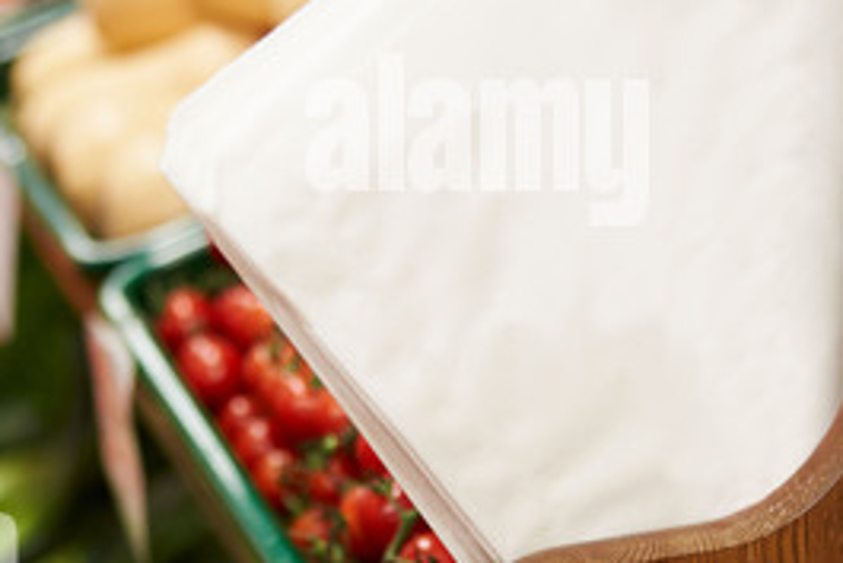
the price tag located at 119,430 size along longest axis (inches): 4.5
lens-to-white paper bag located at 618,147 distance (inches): 29.1
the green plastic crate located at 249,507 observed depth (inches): 36.0
